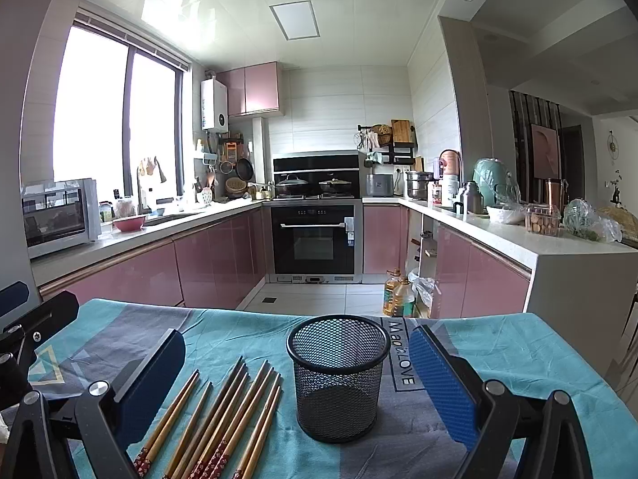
**Question:** Guess how far the oven located at 317,242 is from the lens. Give it in feet. Roughly is fine. Just the number.
**Answer:** 8

**Question:** How long would a straight line from the oven located at 317,242 to the microwave located at 62,217 be, in feet? Roughly is fine. Just the number.
**Answer:** 6

**Question:** Guess how far the microwave located at 62,217 is from the lens. Give it in feet. Roughly is fine. Just the number.
**Answer:** 2

